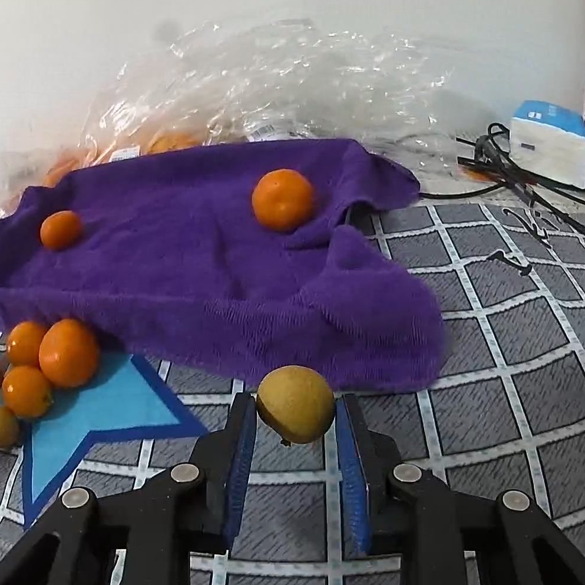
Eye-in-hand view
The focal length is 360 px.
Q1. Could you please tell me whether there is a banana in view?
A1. No, there is no banana in view.

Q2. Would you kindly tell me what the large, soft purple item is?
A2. It is a purple towel or similar cloth.

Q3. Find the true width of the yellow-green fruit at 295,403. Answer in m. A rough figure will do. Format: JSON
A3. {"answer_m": 0.03}

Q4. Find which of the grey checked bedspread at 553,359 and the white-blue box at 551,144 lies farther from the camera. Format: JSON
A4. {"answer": "white-blue box"}

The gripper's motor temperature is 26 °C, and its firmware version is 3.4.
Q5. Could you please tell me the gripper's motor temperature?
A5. The gripper's motor temperature is 26 °C.

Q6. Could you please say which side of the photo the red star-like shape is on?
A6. The star-like shape is on the left, but it is blue rather than red.

